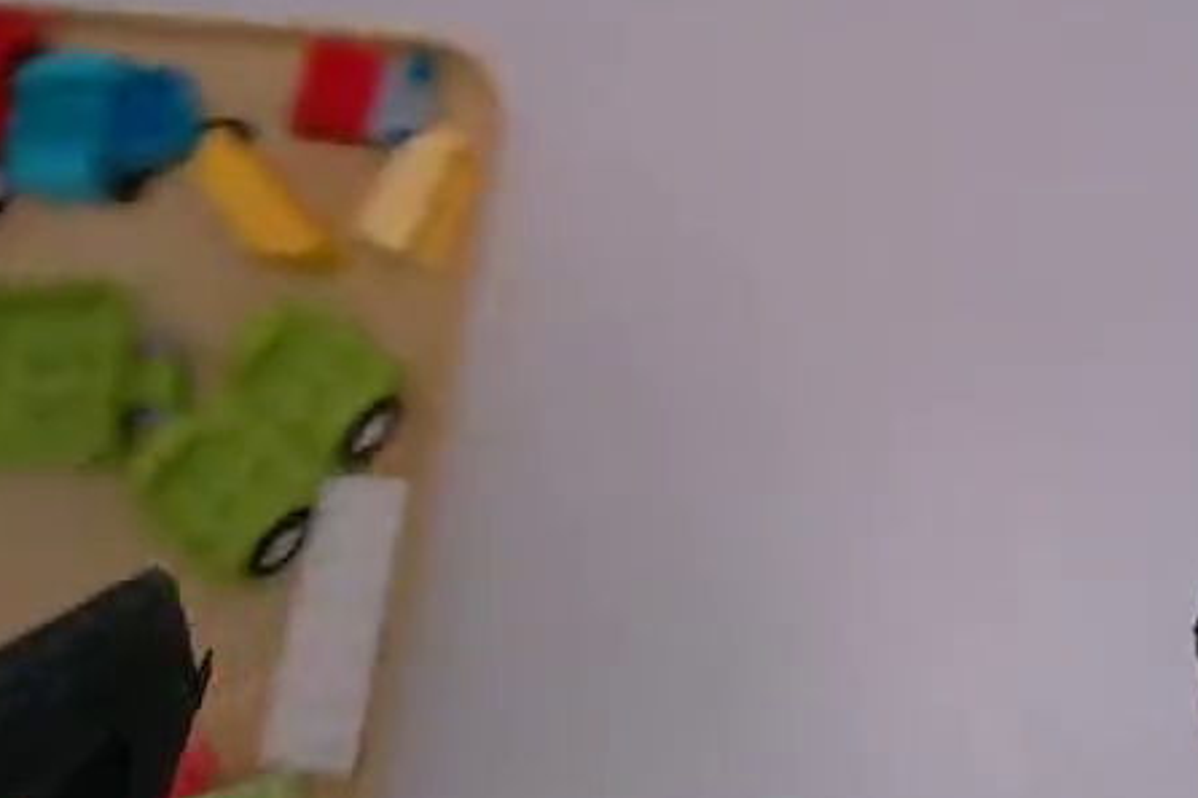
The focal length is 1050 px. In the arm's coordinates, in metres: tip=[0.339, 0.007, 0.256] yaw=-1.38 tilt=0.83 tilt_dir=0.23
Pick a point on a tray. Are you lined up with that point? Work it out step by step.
Tray: pixel (9, 546)
Spot straight below the gripper: (738, 648)
Gap right in the picture ≈ -0.263 m
Gap up in the picture ≈ 0.036 m
Picture right, in the arm's axes = (cos(yaw), sin(yaw)) = (cos(-1.38), sin(-1.38)) = (0.190, -0.982)
Picture up, in the arm's axes = (-sin(yaw), cos(yaw)) = (0.982, 0.190)
Move = gap right · picture right + gap up · picture up = -0.263 · (0.190, -0.982) + 0.036 · (0.982, 0.190) = (-0.015, 0.265) m
Target = tip + move = (0.339, 0.007) + (-0.015, 0.265) = (0.324, 0.272) m
Distance to move = √((-0.015)² + 0.265²) = 0.265 m
Lined up (within 0.02 m)? 0.265 ≥ 0.02, so no
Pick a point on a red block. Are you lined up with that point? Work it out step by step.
Red block: pixel (342, 68)
Spot straight below the gripper: (738, 648)
Gap right in the picture ≈ -0.147 m
Gap up in the picture ≈ 0.210 m
Picture right, in the arm's axes = (cos(yaw), sin(yaw)) = (cos(-1.38), sin(-1.38)) = (0.190, -0.982)
Picture up, in the arm's axes = (-sin(yaw), cos(yaw)) = (0.982, 0.190)
Move = gap right · picture right + gap up · picture up = -0.147 · (0.190, -0.982) + 0.210 · (0.982, 0.190) = (0.178, 0.184) m
Target = tip + move = (0.339, 0.007) + (0.178, 0.184) = (0.517, 0.191) m
Distance to move = √(0.178² + 0.184²) = 0.256 m
Lined up (within 0.02 m)? 0.256 ≥ 0.02, so no
